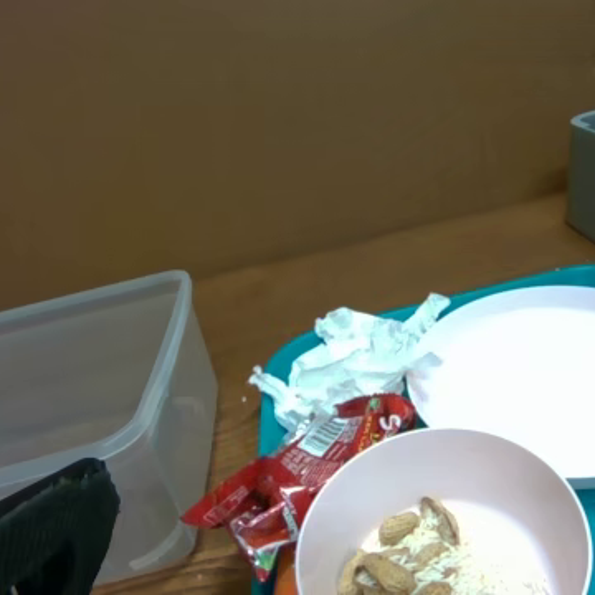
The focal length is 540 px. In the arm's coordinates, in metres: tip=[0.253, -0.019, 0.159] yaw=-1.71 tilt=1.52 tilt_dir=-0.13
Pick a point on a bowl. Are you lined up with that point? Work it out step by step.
Bowl: at (508, 496)
Going straight down, the gripper lands: below the image
Gap right in the image: about 0.040 m
Gap up in the image: about 0.111 m
Image right, in the arm's axes = (cos(yaw), sin(yaw)) = (cos(-1.71), sin(-1.71)) = (-0.139, -0.990)
Image up, in the arm's axes = (-sin(yaw), cos(yaw)) = (0.990, -0.139)
Move = gap right * image right + gap up * image up = 0.040 * (-0.139, -0.990) + 0.111 * (0.990, -0.139) = (0.104, -0.055) m
New position = tip + move = (0.253, -0.019) + (0.104, -0.055) = (0.357, -0.074) m
Length of the move = sqrt(0.104^2 + (-0.055)^2) = 0.118 m
Lined up (within 0.02 m)? 0.118 >= 0.02, so no
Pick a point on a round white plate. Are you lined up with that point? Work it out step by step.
Round white plate: at (577, 372)
Going straight down, the gripper lands: below the image
Gap right in the image: about 0.106 m
Gap up in the image: about 0.215 m
Image right, in the arm's axes = (cos(yaw), sin(yaw)) = (cos(-1.71), sin(-1.71)) = (-0.139, -0.990)
Image up, in the arm's axes = (-sin(yaw), cos(yaw)) = (0.990, -0.139)
Move = gap right * image right + gap up * image up = 0.106 * (-0.139, -0.990) + 0.215 * (0.990, -0.139) = (0.198, -0.135) m
New position = tip + move = (0.253, -0.019) + (0.198, -0.135) = (0.451, -0.154) m
Length of the move = sqrt(0.198^2 + (-0.135)^2) = 0.240 m
Lined up (within 0.02 m)? 0.240 >= 0.02, so no
